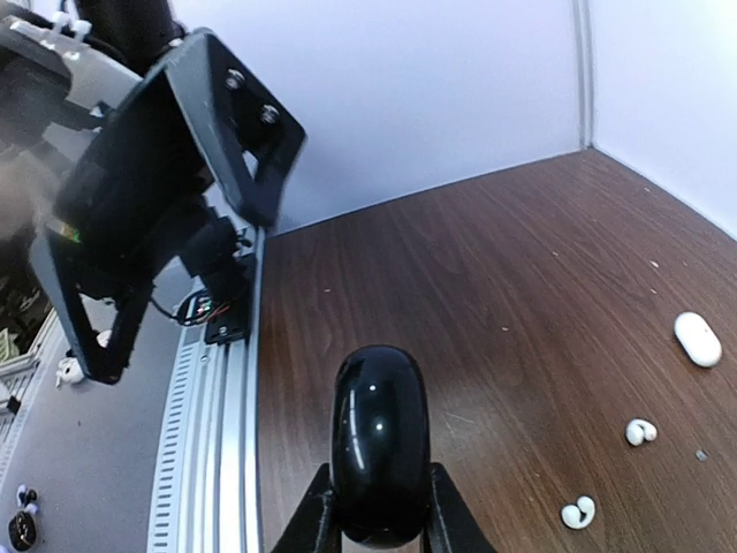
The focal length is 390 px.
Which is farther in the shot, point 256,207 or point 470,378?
point 470,378

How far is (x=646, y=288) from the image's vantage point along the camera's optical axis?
398 mm

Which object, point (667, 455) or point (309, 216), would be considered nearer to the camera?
point (667, 455)

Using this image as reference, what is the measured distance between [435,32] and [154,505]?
0.800 metres

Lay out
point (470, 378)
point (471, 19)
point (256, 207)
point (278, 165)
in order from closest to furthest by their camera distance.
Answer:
point (256, 207)
point (278, 165)
point (470, 378)
point (471, 19)

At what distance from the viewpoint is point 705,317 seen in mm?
338

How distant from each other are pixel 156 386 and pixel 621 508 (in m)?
0.542

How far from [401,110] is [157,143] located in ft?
1.973

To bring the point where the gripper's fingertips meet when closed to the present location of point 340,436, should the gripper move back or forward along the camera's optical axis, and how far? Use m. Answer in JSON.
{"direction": "back", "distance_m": 0.020}

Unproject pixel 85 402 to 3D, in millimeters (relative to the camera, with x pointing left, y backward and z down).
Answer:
(431, -453, 192)

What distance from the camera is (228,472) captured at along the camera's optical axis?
1.115ft

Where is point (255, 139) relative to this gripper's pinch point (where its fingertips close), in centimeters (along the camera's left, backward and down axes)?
(4.8, -5.0, -10.7)

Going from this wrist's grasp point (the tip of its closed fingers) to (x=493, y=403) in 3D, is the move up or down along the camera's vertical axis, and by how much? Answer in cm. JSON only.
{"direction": "down", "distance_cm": 6.8}

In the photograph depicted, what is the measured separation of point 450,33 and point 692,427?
0.686 metres

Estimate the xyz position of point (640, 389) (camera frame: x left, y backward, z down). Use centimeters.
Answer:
(-25.8, -30.6, 11.2)

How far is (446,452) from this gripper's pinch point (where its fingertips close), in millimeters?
256

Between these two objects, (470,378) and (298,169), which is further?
(298,169)

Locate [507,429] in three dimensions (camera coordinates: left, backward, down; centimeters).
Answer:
(-12.0, -32.1, 14.0)

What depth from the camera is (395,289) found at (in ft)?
1.662

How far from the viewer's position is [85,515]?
0.306 meters

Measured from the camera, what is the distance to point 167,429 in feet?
1.294

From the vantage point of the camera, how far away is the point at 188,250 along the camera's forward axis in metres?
0.466

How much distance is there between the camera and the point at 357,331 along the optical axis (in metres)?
0.463

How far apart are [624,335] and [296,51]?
63.1 cm

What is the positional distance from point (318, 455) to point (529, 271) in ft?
1.094

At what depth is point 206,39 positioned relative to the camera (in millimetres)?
108

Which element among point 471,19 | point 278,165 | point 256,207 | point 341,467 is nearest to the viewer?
point 341,467
